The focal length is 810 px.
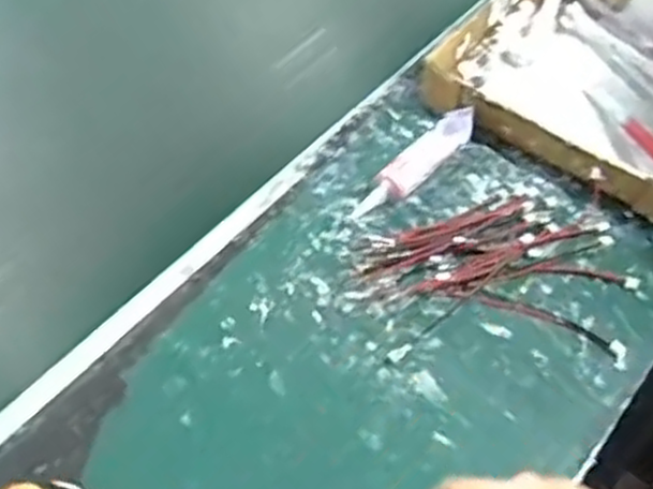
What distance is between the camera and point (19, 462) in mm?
465

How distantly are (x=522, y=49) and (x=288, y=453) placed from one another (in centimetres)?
40.4

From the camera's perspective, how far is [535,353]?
0.513m

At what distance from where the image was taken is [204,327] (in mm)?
520

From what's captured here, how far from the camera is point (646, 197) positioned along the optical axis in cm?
56.3

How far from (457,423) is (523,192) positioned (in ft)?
0.621

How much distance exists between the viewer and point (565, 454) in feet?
1.569

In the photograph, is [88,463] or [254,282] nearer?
[88,463]

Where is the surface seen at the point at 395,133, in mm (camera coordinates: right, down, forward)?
(54, -86, 631)

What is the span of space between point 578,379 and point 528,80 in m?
0.277

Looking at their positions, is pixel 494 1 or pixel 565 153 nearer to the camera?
pixel 565 153

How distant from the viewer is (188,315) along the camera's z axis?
52.4cm

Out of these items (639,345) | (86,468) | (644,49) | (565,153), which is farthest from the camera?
(644,49)

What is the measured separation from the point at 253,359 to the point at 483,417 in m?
0.144

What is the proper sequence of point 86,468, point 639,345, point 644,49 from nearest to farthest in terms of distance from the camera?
1. point 86,468
2. point 639,345
3. point 644,49

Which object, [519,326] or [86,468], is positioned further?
[519,326]

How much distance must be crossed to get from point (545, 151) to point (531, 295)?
0.123m

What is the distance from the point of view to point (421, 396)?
19.40 inches

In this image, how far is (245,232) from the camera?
57.1cm

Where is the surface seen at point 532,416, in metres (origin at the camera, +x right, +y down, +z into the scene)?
(0.125, 0.104, 0.489)

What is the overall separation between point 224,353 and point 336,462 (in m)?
0.098

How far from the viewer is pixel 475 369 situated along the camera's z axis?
50.5cm

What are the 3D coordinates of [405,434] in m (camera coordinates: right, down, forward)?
(0.047, 0.112, 0.477)
